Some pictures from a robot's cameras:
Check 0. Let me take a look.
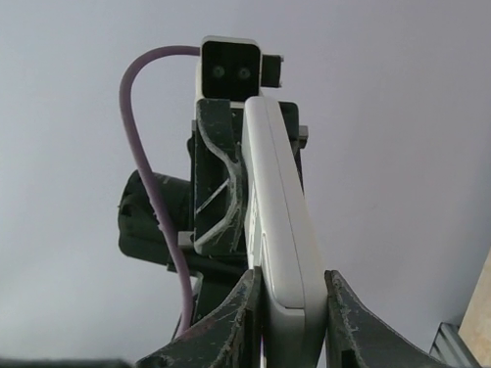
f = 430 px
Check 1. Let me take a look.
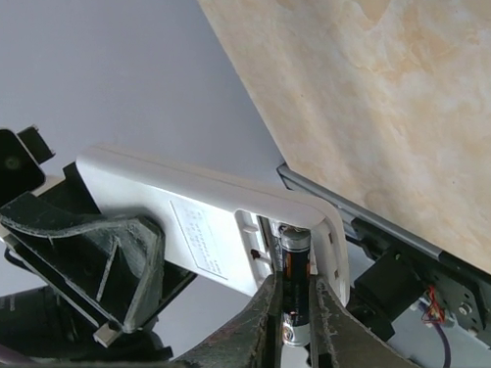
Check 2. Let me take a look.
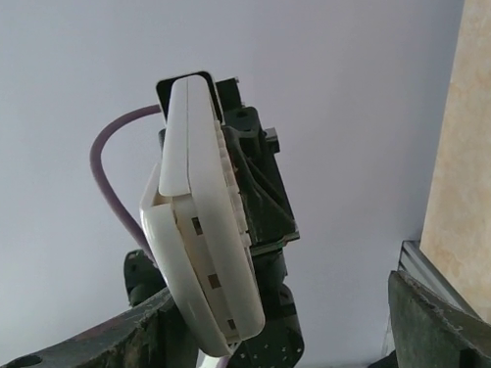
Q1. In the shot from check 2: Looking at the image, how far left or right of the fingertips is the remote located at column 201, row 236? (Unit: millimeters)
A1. 21 left

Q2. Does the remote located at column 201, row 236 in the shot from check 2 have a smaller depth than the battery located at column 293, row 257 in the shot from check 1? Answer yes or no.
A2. Yes.

